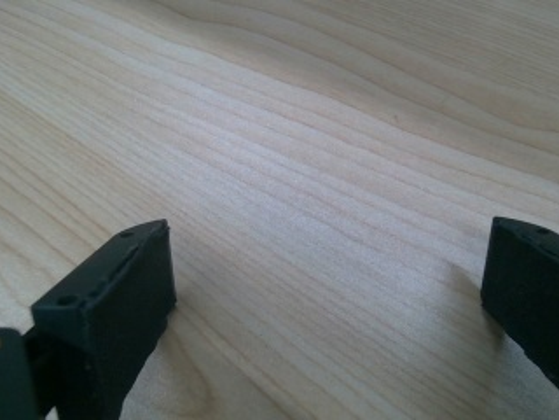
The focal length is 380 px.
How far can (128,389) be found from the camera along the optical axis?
6.7 centimetres

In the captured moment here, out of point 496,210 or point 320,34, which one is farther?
point 320,34

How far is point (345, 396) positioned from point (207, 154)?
0.081 metres

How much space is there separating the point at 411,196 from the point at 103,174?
9.5 centimetres

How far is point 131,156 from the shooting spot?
0.124m

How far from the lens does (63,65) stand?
0.479 ft

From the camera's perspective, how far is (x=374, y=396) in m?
0.088

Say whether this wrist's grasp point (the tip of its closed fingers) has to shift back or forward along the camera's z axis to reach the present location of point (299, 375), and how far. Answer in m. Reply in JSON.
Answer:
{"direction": "back", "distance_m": 0.021}

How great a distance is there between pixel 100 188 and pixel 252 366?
0.071m

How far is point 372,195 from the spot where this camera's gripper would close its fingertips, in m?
0.018

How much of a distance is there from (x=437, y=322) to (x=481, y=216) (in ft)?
0.118

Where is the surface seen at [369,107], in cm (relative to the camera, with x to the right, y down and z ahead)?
(3.1, -3.6, 13.1)

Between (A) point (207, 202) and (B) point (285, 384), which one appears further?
(A) point (207, 202)

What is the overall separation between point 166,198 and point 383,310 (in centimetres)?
7.0

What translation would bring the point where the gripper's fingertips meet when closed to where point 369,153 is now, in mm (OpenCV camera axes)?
(15, -25, 10)

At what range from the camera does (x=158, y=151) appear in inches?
4.91

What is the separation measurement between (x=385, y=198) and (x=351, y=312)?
0.036 metres

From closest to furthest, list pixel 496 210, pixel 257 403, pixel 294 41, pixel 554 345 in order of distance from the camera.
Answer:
1. pixel 554 345
2. pixel 257 403
3. pixel 496 210
4. pixel 294 41

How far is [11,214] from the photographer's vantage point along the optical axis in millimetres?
115

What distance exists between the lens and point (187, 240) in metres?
0.109

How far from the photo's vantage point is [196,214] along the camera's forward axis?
113 millimetres

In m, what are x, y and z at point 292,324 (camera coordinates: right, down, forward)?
(0.003, 0.029, 0.097)

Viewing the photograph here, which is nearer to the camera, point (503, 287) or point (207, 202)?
point (503, 287)

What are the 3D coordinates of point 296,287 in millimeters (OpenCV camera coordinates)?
(5, 21, 101)

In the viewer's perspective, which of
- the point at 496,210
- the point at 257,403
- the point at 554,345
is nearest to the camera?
the point at 554,345

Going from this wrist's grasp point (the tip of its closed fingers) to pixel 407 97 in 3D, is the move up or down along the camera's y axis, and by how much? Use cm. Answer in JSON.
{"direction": "up", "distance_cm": 4.6}

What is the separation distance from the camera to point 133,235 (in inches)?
3.06
